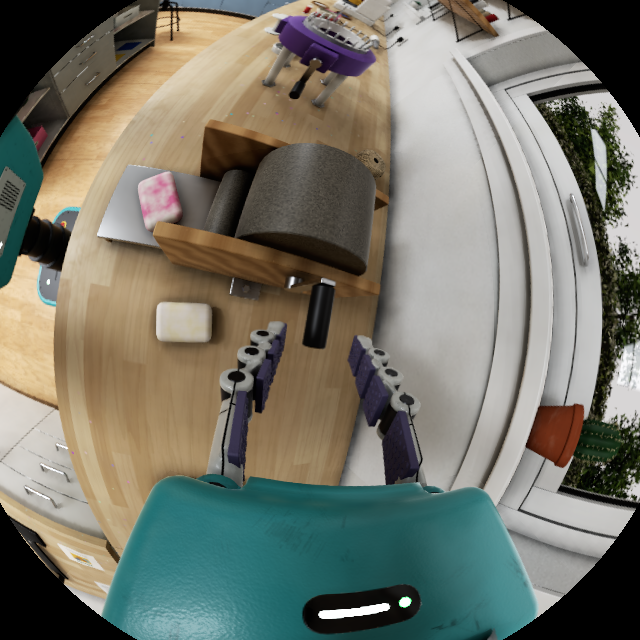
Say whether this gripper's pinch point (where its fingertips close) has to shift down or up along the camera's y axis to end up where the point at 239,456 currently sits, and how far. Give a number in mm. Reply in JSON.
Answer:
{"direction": "down", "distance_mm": 17}

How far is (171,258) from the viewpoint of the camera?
247mm

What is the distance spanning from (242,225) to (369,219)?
0.463ft

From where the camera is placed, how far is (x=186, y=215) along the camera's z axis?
0.265 metres

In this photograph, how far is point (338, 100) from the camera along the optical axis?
413 mm

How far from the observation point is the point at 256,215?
0.647 feet

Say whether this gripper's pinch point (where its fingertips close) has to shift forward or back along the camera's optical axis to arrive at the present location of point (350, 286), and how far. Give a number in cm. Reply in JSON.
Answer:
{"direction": "forward", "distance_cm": 12.3}

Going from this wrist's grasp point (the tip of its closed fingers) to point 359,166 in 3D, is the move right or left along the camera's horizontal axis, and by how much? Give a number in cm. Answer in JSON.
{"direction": "right", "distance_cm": 4.6}

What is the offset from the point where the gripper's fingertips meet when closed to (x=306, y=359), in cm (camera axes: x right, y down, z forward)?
(-2.5, 5.1, 26.4)

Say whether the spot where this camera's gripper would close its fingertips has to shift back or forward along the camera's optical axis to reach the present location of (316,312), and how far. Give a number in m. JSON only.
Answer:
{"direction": "forward", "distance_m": 0.044}

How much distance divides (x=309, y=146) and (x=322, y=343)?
0.210m

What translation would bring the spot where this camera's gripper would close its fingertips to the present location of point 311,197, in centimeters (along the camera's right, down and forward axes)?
(-0.7, -13.9, 4.0)

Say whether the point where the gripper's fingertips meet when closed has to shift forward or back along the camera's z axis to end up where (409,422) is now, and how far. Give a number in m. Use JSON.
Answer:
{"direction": "back", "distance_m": 0.068}

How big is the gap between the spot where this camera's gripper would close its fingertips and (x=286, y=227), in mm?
116

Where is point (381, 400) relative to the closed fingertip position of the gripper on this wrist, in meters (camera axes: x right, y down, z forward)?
(0.030, 0.015, -0.050)

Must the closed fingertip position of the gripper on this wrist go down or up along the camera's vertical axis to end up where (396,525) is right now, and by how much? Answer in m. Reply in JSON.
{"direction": "down", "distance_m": 0.017}

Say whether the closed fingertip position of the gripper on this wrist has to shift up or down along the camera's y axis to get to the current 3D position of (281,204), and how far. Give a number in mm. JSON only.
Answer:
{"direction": "up", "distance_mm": 132}

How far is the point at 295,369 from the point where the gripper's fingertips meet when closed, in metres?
0.267

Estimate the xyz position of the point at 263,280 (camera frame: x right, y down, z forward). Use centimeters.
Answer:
(-8.7, -6.1, 33.0)

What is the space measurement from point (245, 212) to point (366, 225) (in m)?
0.134
